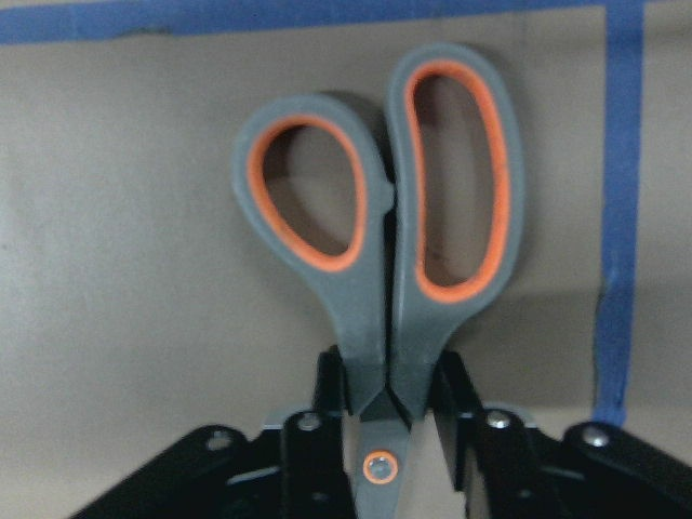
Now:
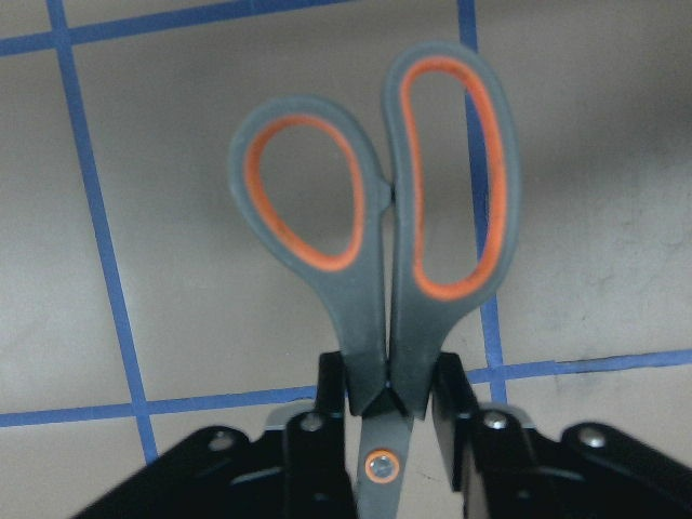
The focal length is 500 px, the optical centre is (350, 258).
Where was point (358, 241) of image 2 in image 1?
moved
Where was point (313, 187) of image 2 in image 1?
out of view
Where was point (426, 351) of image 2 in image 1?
moved
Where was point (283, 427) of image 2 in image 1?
on the gripper
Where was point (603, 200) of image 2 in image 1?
out of view
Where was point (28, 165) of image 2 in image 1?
out of view
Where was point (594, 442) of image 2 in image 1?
on the gripper
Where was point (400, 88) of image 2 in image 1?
moved
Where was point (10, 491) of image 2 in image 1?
out of view
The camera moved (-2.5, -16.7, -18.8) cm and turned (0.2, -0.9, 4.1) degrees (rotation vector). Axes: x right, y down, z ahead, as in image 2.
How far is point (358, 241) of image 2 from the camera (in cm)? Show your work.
Match in image 1: it moved, so can't triangulate
Depth by eye ≈ 13.6 cm
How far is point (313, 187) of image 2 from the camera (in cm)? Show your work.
Match in image 1: out of view, so can't triangulate
Depth by eye ≈ 31.5 cm
